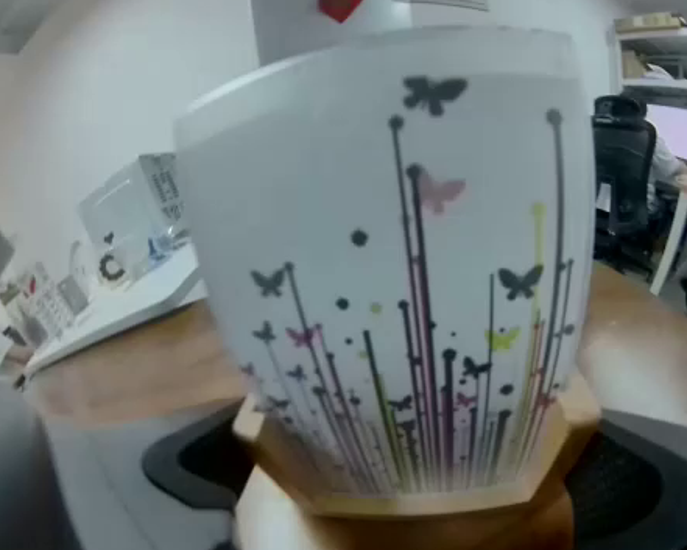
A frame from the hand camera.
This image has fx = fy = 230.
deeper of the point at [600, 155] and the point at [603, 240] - the point at [603, 240]
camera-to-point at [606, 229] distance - 0.914 metres
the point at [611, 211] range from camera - 0.845 metres
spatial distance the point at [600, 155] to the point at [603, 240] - 0.572 metres
